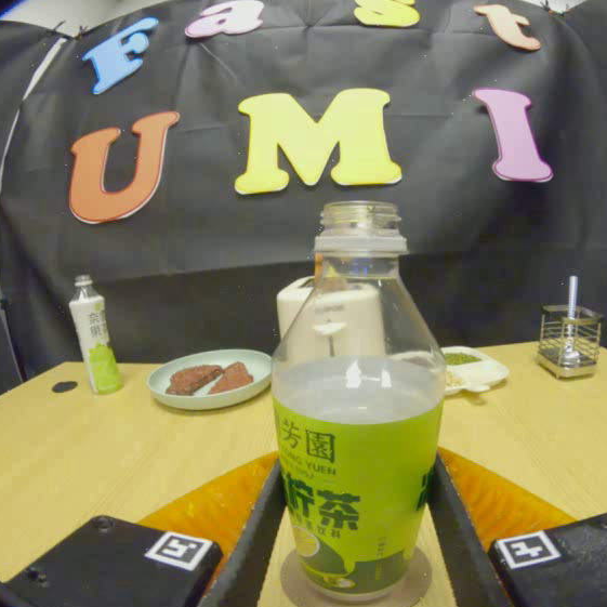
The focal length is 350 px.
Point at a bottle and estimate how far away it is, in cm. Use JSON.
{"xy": [357, 358], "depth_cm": 10.8}
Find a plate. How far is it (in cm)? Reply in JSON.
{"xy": [256, 361], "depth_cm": 58.3}
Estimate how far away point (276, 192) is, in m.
0.636
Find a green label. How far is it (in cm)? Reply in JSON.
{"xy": [357, 466], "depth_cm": 10.1}
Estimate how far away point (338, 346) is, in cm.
11.0
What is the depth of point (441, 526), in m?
0.100
